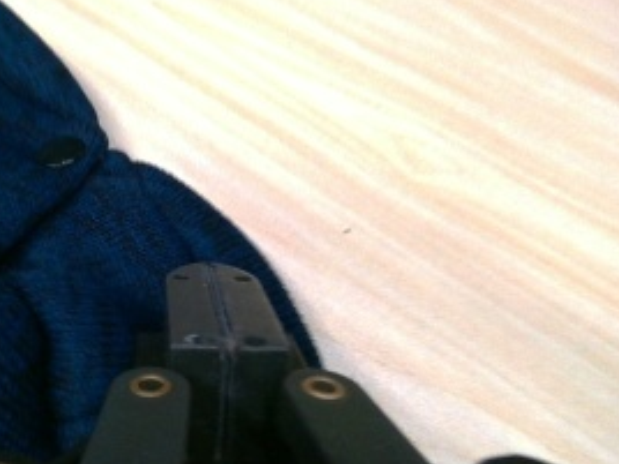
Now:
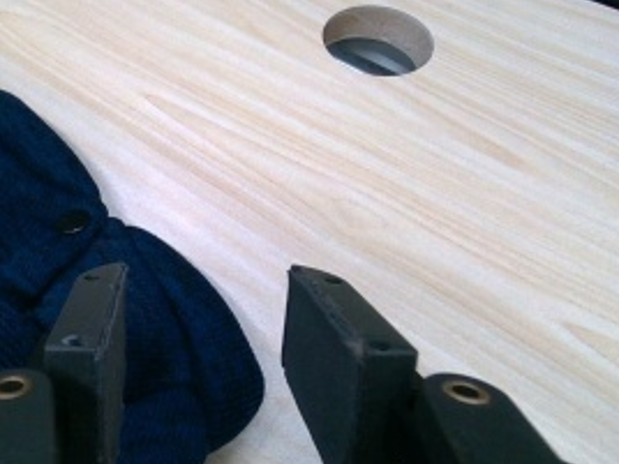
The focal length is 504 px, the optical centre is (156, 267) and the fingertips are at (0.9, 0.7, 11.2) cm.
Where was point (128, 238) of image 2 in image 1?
[135, 177]
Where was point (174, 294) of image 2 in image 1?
[200, 250]
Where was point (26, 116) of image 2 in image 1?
out of view
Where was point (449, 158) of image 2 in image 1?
[537, 89]
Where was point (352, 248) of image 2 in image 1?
[419, 198]
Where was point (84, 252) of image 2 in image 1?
[76, 193]
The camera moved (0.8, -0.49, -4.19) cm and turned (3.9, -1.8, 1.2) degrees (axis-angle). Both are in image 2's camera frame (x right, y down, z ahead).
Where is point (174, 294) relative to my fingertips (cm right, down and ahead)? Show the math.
In image 1: (200, 250)
Lens distortion: small
Corrected for the turn = (200, 250) rotated by (-3.9, 1.8, -1.2) degrees = (216, 283)
Parallax in x = 216 - 174 = 42 px
Pixels from centre = 216 - 156 = 60 px
Depth = (focal length * move right - pixels from centre * move ahead) / parallax = (504 * 0.8 - 60 * (-4.19)) / 42 = (403.2 - (-251.4)) / 42 = 654.6 / 42 = 15.6 cm
Right of the camera = (x - centre x) * depth / focal length = (174 - 156) * 15.6 / 504 = 0.6 cm
Down from the camera = (y - centre y) * depth / focal length = (294 - 267) * 15.6 / 504 = 0.8 cm
Offset = (right, down, depth) - fingertips = (0.6, 0.8, 15.6) - (0.9, 0.7, 11.2) = (-0.3, 0.1, 4.4) cm
Between the fingers? no
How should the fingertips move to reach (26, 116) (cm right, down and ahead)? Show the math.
In image 1: out of view, so can't triangulate
Depth by eye: about 19.2 cm
Right of the camera = (x - centre x) * depth / focal length = (26 - 156) * 19.2 / 504 = -5.0 cm
Down from the camera = (y - centre y) * depth / focal length = (116 - 267) * 19.2 / 504 = -5.8 cm
Offset = (right, down, depth) - fingertips = (-5.0, -5.8, 19.2) - (0.9, 0.7, 11.2) = (-5.9, -6.5, 8.0) cm
Between the fingers? no
